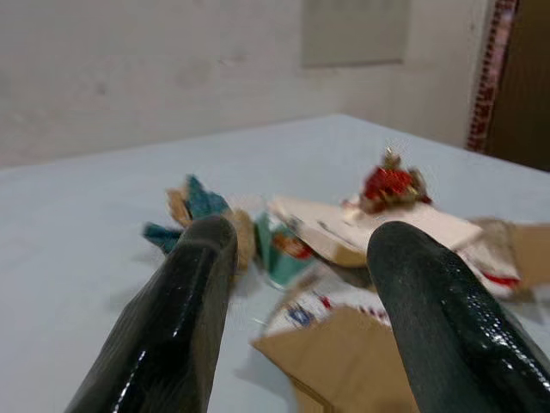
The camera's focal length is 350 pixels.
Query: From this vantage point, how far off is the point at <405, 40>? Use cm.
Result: 88.0 cm
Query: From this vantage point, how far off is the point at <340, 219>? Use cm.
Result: 32.9 cm
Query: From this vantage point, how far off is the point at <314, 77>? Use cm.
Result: 86.2 cm
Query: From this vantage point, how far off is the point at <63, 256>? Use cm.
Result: 33.5 cm
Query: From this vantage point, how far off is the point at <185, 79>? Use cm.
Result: 81.8 cm
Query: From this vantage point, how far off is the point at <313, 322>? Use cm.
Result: 21.8 cm
